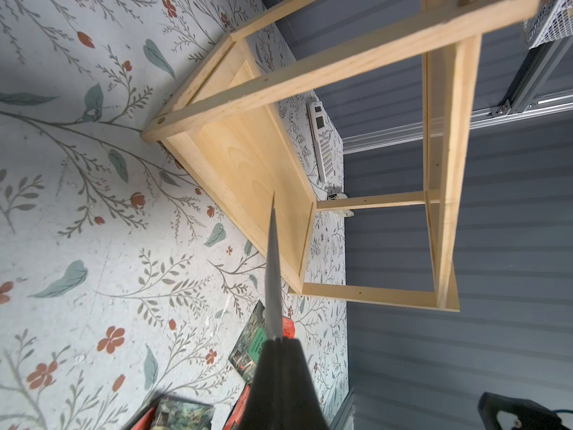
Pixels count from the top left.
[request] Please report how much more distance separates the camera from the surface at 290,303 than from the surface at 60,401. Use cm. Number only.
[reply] 26.7
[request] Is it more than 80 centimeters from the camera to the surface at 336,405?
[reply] No.
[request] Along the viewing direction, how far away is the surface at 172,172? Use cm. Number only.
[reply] 21.6
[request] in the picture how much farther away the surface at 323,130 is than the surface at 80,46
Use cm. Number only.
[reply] 41.6
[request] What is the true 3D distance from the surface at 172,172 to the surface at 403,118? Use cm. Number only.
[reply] 72.2
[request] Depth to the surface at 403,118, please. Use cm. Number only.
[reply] 73.1
